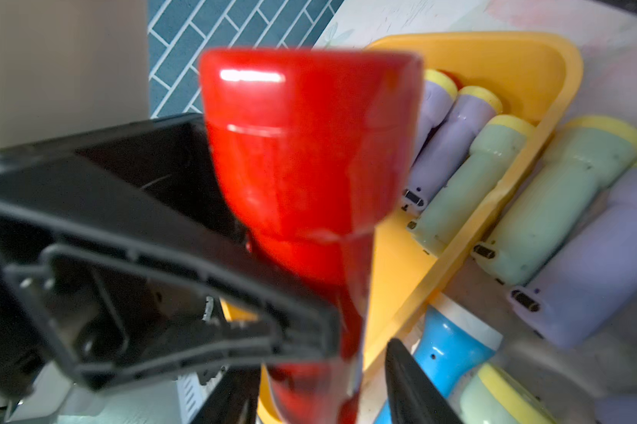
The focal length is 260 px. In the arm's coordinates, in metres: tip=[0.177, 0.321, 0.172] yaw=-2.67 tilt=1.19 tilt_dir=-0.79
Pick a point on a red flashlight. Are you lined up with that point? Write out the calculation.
Red flashlight: pixel (311, 117)
Going straight down, the gripper lands at: (443, 378)
Offset right in the image ≈ 0.047 m (as if seen from straight overhead; perspective puts the point's pixel left of the landing spot)
Offset up in the image ≈ 0.021 m
Image right, in the arm's axes = (cos(yaw), sin(yaw)) = (cos(-2.67), sin(-2.67)) = (-0.891, -0.454)
Image up, in the arm's axes = (-sin(yaw), cos(yaw)) = (0.454, -0.891)
Move = offset right × image right + offset up × image up = 0.047 × (-0.891, -0.454) + 0.021 × (0.454, -0.891) = (-0.032, -0.040) m
Target = tip + move = (0.177, 0.321) + (-0.032, -0.040) = (0.145, 0.281) m
Length of the move = √((-0.032)² + (-0.040)²) = 0.051 m
Lined up (within 0.02 m)? 0.051 ≥ 0.02, so no
